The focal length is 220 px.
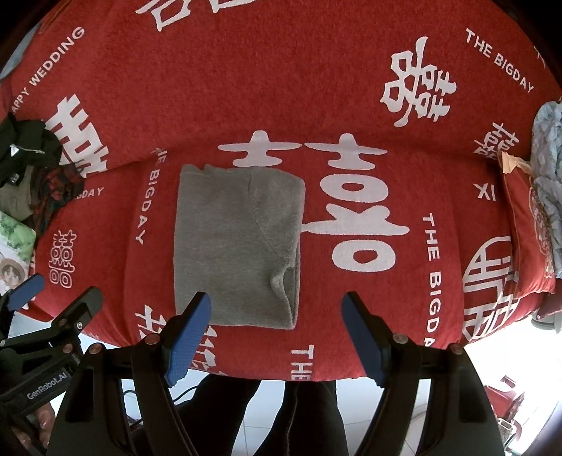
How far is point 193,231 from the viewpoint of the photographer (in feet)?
1.126

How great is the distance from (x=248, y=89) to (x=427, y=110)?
0.364 metres

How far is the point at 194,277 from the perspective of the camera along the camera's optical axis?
327 mm

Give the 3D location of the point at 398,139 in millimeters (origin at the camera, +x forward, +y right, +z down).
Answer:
(394, 278, -227)

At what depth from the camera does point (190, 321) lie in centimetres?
9.7

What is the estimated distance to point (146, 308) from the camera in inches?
14.72

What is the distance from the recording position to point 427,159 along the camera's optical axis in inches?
16.43

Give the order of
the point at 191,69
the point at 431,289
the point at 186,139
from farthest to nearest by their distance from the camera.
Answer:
1. the point at 186,139
2. the point at 431,289
3. the point at 191,69

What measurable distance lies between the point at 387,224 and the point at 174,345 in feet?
1.304

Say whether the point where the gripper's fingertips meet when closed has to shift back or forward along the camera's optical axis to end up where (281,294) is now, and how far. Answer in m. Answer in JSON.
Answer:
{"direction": "forward", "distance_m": 0.188}

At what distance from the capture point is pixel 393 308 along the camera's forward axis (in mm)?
337

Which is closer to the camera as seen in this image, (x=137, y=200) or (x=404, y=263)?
(x=404, y=263)

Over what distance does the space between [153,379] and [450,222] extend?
0.557 metres

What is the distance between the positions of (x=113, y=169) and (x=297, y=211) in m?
0.534

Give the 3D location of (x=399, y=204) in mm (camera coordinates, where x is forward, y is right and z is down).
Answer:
(382, 249, -69)

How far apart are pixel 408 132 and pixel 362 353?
18.67 inches

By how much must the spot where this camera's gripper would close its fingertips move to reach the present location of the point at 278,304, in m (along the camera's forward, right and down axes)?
(0.183, 0.003, 0.061)

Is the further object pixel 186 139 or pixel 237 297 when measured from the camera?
pixel 186 139

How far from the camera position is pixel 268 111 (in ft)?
1.187

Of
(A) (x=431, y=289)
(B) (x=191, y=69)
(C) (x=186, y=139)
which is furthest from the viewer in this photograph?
(C) (x=186, y=139)

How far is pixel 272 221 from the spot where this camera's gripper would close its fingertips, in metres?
0.218

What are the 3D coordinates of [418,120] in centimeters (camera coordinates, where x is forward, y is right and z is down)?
(33.1, 30.0, -25.1)

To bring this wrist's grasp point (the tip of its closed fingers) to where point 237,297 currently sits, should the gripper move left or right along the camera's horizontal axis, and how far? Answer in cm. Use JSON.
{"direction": "left", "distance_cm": 6.0}

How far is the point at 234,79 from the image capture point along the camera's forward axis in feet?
0.970

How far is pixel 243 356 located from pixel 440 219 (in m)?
0.494

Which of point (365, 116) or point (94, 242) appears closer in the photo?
point (365, 116)

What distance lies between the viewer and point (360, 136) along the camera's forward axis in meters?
0.415
